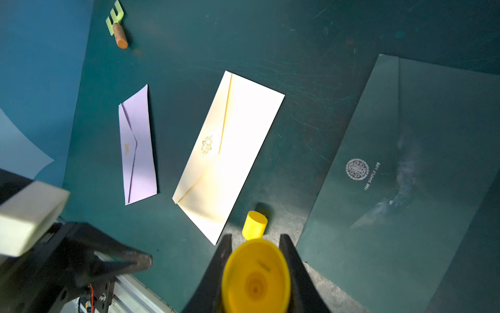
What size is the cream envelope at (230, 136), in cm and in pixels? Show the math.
Actual span: about 22.3 cm
Endpoints: (192, 220), (255, 82)
Apparent span = sqrt((255 - 192)^2 + (220 - 82)^2) = 152 px
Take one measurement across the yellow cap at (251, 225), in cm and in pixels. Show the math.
Actual span: about 2.5 cm
Endpoints: (244, 223), (264, 230)
Apparent span = sqrt((264 - 244)^2 + (230 - 223)^2) = 21 px
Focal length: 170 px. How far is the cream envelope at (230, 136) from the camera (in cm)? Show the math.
Distance from the camera = focal length * actual span / apparent span = 170 * 22.3 / 152 = 24.9 cm
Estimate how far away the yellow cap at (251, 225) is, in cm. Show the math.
Distance from the camera = focal length * actual span / apparent span = 170 * 2.5 / 21 = 20.2 cm
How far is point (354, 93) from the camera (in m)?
0.193
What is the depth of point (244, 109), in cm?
25.7
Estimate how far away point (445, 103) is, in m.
0.157
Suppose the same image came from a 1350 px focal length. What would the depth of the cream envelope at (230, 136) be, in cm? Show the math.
Distance from the camera = focal length * actual span / apparent span = 1350 * 22.3 / 152 = 198.1 cm
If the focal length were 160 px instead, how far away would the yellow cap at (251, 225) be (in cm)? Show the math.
Distance from the camera = focal length * actual span / apparent span = 160 * 2.5 / 21 = 19.0 cm
